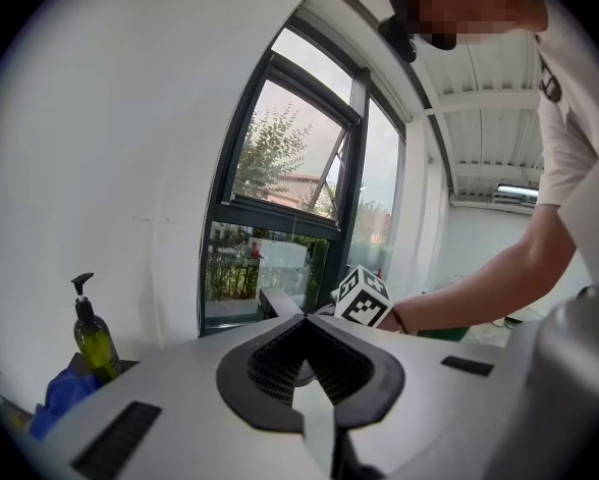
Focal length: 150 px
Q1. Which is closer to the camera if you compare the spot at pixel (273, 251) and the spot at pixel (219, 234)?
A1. The spot at pixel (219, 234).

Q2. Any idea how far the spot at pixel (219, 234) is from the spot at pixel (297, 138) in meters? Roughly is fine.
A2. About 0.65 meters apart.

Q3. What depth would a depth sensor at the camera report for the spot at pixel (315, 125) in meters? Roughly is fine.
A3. 0.81 meters.

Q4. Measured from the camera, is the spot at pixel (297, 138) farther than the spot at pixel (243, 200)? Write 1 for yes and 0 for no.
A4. 1

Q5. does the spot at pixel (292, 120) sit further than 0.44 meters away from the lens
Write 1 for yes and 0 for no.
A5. 1

